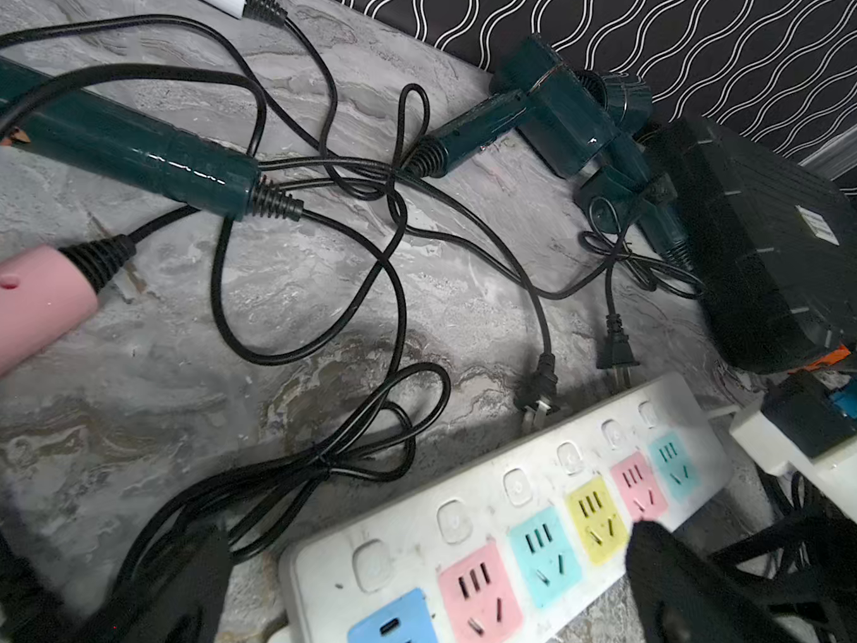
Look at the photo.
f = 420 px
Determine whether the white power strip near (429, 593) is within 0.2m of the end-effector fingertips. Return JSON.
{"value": true}
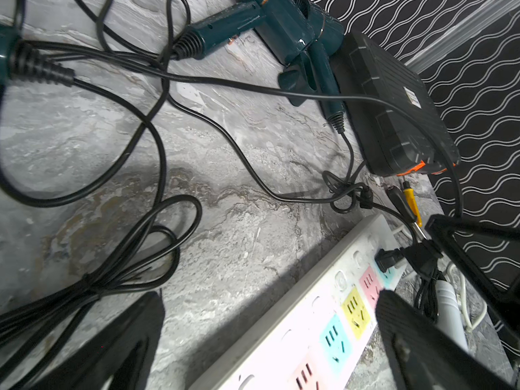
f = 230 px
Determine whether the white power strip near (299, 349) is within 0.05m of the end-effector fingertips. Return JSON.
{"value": false}
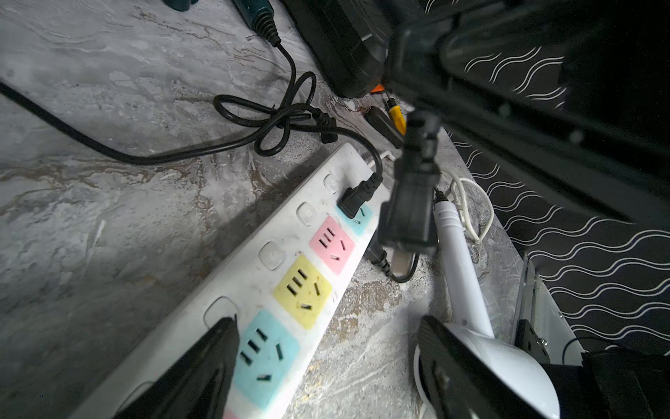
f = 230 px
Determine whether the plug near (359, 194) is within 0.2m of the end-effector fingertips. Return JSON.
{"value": true}
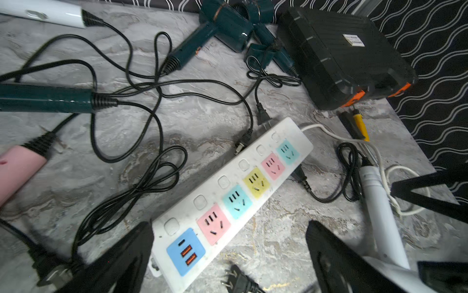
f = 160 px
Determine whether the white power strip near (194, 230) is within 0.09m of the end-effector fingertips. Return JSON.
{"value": false}
